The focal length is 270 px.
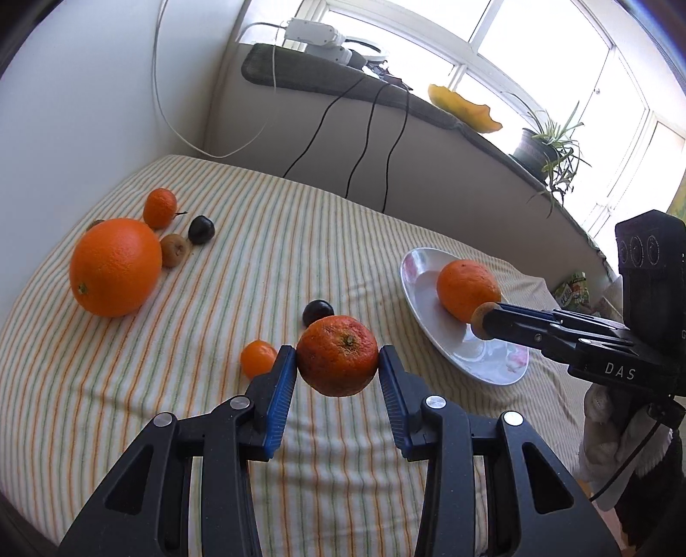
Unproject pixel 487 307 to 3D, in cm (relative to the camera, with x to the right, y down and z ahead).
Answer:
(9.9, 1.9, 16.2)

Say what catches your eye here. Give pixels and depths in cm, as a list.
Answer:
- small tangerine (159,207): 19.1 cm
- cloth-covered table (300,222): 29.1 cm
- dark plum (201,229): 20.9 cm
- small kumquat (257,356): 14.5 cm
- brown fruit (174,249): 17.8 cm

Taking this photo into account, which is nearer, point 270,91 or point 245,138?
point 270,91

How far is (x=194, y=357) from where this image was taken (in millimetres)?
145

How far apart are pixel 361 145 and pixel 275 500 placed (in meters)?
0.52

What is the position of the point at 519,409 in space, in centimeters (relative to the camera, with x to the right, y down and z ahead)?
(19.1, 14.0, 21.2)

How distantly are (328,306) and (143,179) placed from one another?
0.28 metres

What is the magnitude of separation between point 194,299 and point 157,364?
60 millimetres

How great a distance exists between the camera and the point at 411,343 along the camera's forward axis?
0.749 ft

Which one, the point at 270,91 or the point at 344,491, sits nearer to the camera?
the point at 344,491

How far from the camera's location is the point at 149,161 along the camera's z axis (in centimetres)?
27.4

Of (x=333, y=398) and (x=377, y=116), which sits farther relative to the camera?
(x=377, y=116)

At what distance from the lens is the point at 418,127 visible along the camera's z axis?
1.430 ft

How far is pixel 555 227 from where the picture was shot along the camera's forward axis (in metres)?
0.59

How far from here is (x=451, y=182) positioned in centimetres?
51.6

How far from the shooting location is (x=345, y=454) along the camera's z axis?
0.444 feet

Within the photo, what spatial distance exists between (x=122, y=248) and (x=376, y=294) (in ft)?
0.72

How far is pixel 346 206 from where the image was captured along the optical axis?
1.188ft
